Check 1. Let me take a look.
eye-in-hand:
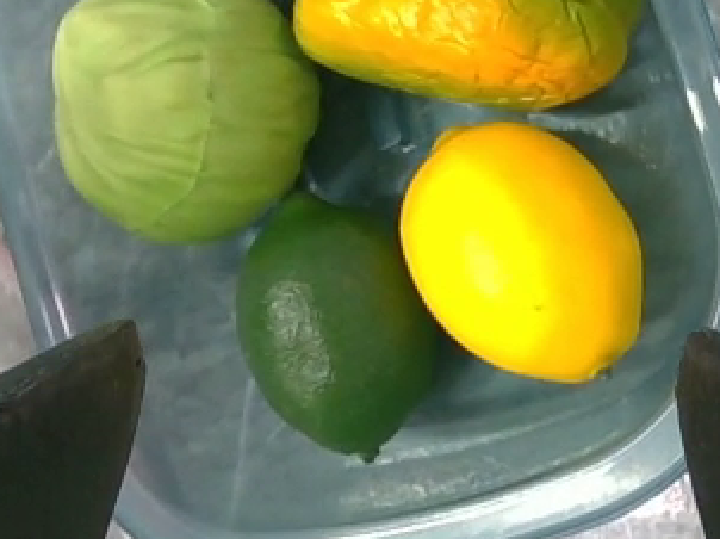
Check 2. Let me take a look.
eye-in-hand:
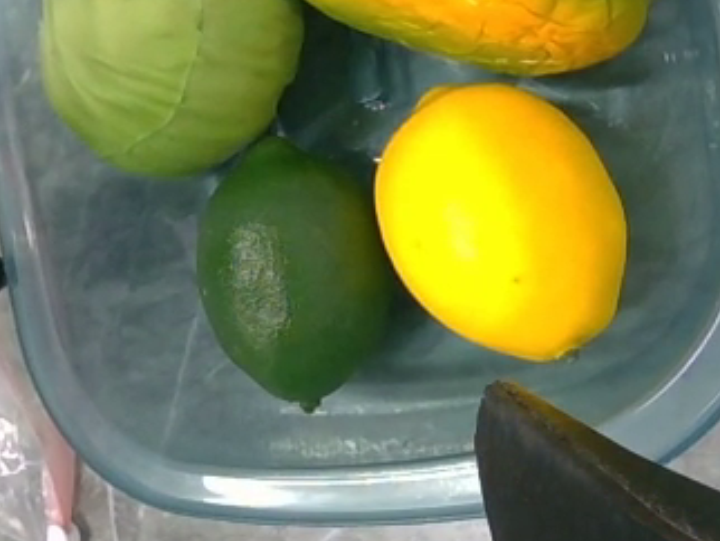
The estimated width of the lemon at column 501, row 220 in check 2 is 83 mm.
